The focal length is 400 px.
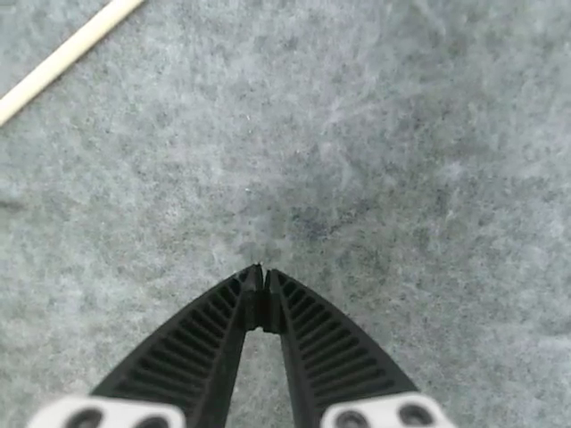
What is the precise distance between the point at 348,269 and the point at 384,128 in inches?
2.00

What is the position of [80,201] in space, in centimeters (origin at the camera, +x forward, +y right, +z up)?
(13.8, -7.3, 0.4)

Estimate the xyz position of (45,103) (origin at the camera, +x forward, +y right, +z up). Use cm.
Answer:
(13.7, -8.5, 3.8)

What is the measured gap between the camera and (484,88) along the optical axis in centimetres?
14.1

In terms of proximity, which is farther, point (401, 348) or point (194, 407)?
point (401, 348)

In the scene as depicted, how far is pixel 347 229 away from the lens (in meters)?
0.140

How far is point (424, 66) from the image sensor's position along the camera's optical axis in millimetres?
140

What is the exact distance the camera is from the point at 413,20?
14.0cm

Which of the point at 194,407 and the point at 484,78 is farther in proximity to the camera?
the point at 484,78

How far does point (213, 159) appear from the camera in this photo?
14.0 cm

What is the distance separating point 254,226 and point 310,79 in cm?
5.4

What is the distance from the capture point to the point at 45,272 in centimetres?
13.7

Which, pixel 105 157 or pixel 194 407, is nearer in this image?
pixel 194 407

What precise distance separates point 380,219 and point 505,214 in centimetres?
4.4

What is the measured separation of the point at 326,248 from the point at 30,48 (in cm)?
12.2

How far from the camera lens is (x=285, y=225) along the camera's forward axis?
0.139 metres

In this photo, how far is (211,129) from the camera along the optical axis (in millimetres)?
139

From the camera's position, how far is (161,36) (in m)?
0.139

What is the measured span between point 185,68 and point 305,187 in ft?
0.192

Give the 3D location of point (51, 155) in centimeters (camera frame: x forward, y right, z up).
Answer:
(13.7, -8.3, 2.0)
